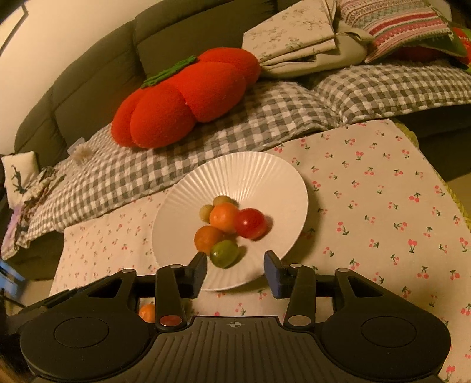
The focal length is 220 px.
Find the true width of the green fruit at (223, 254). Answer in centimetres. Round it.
3 centimetres

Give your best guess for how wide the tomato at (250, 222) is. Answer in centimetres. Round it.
4 centimetres

